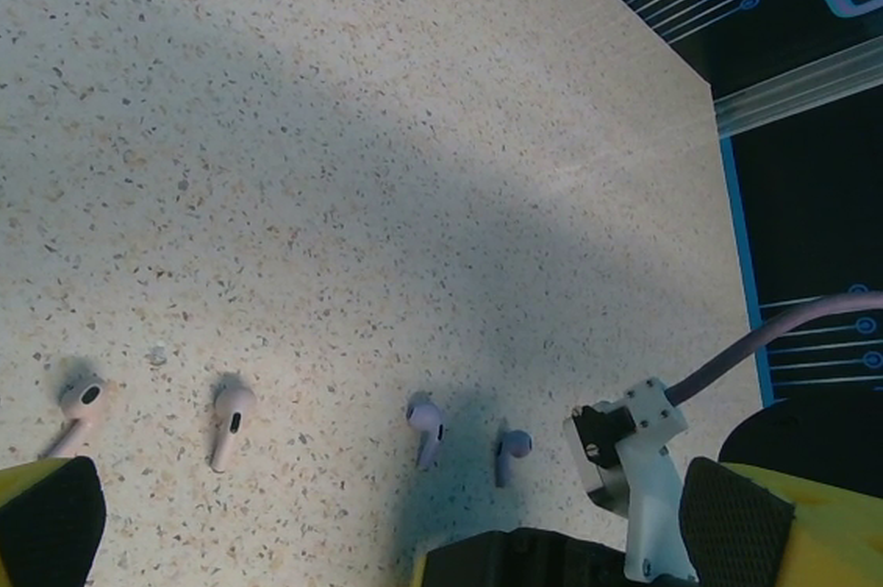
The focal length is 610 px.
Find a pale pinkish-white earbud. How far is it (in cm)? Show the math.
Location: (422, 414)
Edge pixels: (421, 404), (435, 463)
Span in pixels = sqrt((435 - 421)^2 + (463 - 404)^2) = 61 px
Real span: about 3.1 cm
Depth = focal length * real span / span in pixels = 610 * 3.1 / 61 = 31.0 cm
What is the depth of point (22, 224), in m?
0.207
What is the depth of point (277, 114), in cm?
29.1
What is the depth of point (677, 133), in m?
0.642
